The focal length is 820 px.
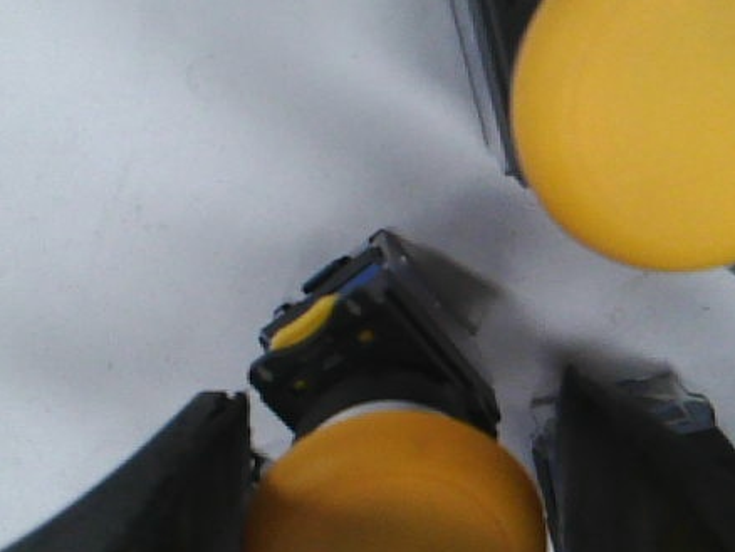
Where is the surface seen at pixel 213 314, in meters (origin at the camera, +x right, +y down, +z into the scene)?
(-0.032, 0.008, 0.172)

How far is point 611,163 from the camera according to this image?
8.6 centimetres

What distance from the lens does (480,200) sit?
166 mm

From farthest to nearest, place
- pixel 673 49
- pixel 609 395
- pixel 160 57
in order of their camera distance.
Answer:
pixel 160 57 → pixel 609 395 → pixel 673 49

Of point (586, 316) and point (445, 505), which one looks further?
point (586, 316)

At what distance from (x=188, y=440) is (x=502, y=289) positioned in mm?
86

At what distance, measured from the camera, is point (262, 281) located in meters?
0.170

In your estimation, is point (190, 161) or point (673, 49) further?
point (190, 161)

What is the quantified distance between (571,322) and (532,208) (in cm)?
2.7

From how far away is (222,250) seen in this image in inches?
6.60

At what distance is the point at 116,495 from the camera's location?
9.1 centimetres

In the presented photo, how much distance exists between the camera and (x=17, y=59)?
0.154 metres

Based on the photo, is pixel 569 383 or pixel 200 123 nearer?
pixel 569 383

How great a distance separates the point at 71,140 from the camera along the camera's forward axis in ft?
0.524

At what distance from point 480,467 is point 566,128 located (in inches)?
1.70

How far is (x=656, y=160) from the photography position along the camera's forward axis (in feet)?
0.282

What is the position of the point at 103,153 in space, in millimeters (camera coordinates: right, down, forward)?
(-51, -24, 161)

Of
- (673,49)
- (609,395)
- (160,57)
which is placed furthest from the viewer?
(160,57)

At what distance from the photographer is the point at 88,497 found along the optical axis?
91 millimetres

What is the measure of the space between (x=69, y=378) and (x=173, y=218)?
42mm

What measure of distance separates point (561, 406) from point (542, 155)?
0.052 m

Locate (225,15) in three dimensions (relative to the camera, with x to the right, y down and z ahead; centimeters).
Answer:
(-2.6, -4.8, 15.3)

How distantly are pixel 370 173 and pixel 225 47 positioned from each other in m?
0.036
